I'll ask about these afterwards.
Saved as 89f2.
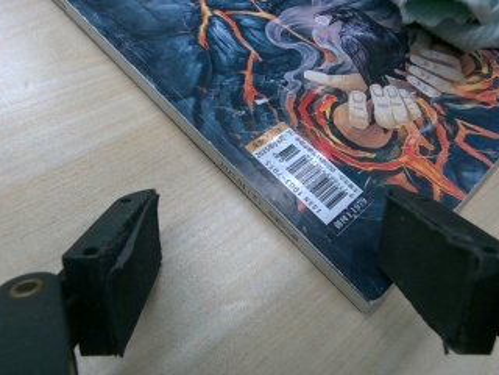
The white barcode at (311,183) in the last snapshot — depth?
11.6 centimetres.
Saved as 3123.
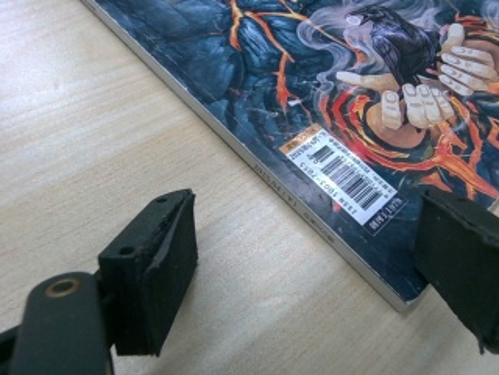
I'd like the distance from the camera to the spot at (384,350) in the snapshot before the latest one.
9.9 centimetres.
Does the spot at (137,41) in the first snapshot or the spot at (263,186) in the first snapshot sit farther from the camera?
The spot at (137,41) in the first snapshot.
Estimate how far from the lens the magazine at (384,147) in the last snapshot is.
12.2 centimetres.
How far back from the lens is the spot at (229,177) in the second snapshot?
12.3 centimetres.
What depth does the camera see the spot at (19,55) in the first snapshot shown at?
14.2 centimetres.
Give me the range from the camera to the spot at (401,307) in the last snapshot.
9.7 centimetres.
